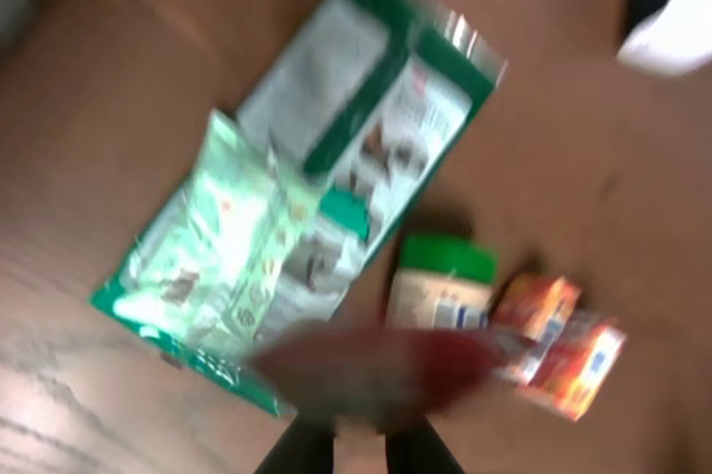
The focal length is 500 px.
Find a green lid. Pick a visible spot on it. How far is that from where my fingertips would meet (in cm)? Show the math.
Where the fingertips would meet: pixel (350, 425), depth ≈ 9.5 cm
Green lid: pixel (438, 254), depth ≈ 33.1 cm
Forward = object depth - fingertip depth = 33.1 - 9.5 = 23.6 cm
Right of the fingertips ≈ 5.6 cm
Down from the fingertips ≈ -3.0 cm
Straight-line distance = √(forward² + right² + down²) = √(23.6² + 5.6² + (-3.0)²) = 24.4 cm
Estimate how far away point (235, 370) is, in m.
0.324
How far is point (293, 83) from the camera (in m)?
0.336
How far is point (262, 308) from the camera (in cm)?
30.6
